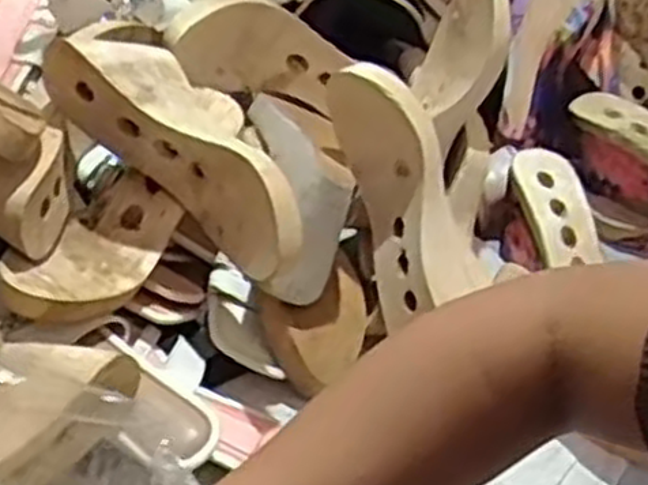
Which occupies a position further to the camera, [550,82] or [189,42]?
[550,82]

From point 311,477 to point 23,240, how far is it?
0.368 metres

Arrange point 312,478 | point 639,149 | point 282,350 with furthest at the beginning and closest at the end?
point 639,149 → point 282,350 → point 312,478

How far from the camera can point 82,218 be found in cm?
70.7

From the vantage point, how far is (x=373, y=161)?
2.391ft

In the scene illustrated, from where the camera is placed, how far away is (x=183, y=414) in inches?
25.16

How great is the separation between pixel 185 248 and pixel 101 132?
0.131 m

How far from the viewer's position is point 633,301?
356mm

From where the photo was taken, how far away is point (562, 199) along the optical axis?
31.81 inches

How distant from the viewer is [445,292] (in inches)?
27.87

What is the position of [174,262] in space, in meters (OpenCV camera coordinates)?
(-0.122, 0.016, 0.789)

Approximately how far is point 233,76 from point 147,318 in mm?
221

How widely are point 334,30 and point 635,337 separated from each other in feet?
2.079

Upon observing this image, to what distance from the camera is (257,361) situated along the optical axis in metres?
0.708

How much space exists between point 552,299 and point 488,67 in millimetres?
425

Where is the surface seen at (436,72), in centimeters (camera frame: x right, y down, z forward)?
(9.3, -14.0, 79.0)

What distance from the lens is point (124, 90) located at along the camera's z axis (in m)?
0.660

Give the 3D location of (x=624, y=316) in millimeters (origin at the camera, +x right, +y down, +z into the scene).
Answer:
(112, 28, 353)

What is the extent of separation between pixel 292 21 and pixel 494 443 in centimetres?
49.8

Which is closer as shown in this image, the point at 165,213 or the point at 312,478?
the point at 312,478

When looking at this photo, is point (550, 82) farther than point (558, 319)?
Yes

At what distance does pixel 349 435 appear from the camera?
34.5 centimetres

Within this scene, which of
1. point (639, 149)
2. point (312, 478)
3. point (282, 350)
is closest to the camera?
point (312, 478)
